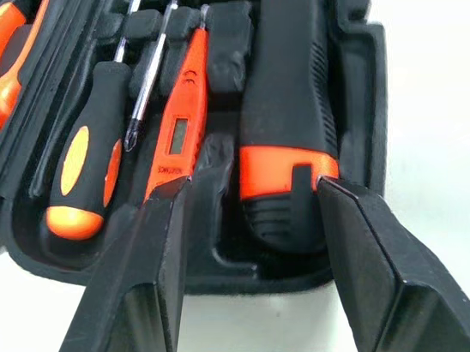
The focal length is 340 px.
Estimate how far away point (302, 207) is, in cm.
10.3
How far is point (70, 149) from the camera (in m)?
0.136
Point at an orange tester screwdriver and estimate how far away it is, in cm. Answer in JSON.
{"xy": [185, 113], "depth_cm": 13.5}
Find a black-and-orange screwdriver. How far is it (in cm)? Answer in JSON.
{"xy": [288, 140], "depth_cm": 11.2}
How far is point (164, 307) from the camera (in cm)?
6.0
